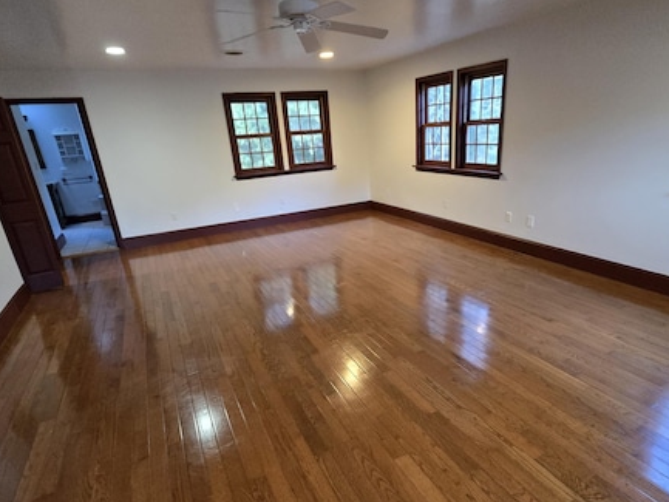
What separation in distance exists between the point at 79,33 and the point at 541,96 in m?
4.39

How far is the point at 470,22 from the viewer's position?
4150 millimetres

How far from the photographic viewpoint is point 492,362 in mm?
2477

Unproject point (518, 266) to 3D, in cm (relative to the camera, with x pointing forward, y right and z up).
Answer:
(419, 200, -18)

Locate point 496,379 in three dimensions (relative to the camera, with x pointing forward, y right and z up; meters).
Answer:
(2.30, 0.99, -0.78)

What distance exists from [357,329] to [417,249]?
2241mm

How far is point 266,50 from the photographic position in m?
5.02

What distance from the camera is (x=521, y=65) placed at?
4274mm

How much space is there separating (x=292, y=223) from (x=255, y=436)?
520cm

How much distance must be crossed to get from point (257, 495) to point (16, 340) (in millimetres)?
2909

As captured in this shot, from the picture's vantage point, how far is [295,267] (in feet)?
15.4

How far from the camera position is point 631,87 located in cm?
332

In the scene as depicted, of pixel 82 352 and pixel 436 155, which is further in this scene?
pixel 436 155

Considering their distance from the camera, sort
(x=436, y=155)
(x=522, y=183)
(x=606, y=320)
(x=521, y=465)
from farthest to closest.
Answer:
(x=436, y=155)
(x=522, y=183)
(x=606, y=320)
(x=521, y=465)

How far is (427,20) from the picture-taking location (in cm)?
403

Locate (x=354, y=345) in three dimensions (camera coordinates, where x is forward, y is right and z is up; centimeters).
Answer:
(285, 16, -69)

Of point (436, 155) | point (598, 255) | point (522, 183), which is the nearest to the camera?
point (598, 255)

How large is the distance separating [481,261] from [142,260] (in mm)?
4357

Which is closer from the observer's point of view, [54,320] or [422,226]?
[54,320]

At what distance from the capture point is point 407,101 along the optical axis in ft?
20.2

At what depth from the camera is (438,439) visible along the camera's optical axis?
6.17ft

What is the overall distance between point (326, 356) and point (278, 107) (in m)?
5.04

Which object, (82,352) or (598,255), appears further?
(598,255)
